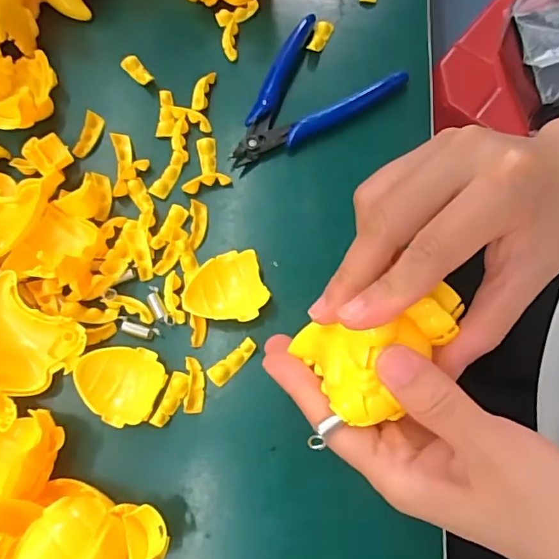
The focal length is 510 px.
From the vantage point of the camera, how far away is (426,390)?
180 millimetres

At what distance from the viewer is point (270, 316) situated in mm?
289

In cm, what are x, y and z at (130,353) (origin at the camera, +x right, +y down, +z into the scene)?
(-7.7, 3.9, 27.3)

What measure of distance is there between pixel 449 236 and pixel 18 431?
0.230 m

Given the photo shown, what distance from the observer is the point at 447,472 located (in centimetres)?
18.5

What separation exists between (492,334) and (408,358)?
0.134ft

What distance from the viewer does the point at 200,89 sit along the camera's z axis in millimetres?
332

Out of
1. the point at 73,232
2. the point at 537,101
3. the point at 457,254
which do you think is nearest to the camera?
the point at 457,254

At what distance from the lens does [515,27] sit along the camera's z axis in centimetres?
58.9

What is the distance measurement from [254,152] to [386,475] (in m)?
0.204

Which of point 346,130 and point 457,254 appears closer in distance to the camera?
point 457,254

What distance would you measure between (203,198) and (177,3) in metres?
0.161

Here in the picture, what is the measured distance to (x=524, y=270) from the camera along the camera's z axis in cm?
19.4

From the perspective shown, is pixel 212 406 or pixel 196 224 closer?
pixel 212 406

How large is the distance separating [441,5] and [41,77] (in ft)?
5.177

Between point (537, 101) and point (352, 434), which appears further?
point (537, 101)

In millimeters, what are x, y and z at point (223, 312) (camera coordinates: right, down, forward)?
(-29, 18, 275)

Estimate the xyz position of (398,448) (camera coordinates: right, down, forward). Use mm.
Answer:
(46, 65, 194)

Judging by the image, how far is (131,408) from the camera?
268 mm

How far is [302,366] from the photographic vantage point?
0.229 metres

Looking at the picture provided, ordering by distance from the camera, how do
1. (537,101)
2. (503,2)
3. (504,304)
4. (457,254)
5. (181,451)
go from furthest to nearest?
(503,2)
(537,101)
(181,451)
(504,304)
(457,254)

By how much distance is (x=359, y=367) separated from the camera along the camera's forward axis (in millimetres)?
190

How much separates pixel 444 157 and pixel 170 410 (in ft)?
0.604
